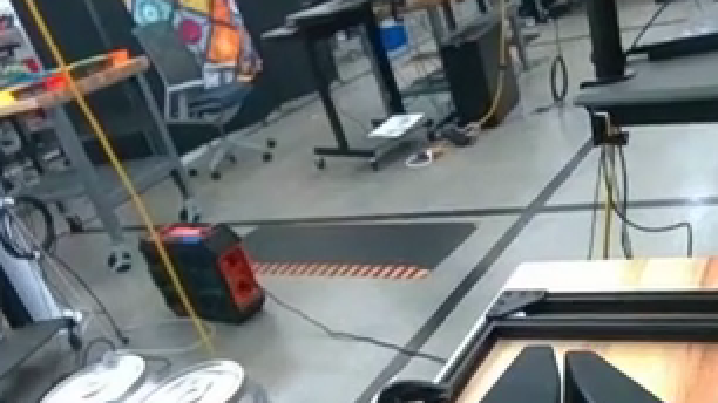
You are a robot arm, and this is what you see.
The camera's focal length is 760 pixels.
Operator: Distance from camera to pixel (360,209) minus distance to pixel (674,141): what is it?
Robot: Approx. 0.53 m
Operator: Distance from camera to pixel (181,101) minus distance to pixel (285,376): what is it?
Robot: Approx. 2.44 m
Operator: Distance from camera to pixel (130,80) minus distance to pixel (259,354): what is it?
Robot: Approx. 1.64 m
Operator: More than 6 m between the camera and pixel (432,340)? Answer yes or no.
Robot: No
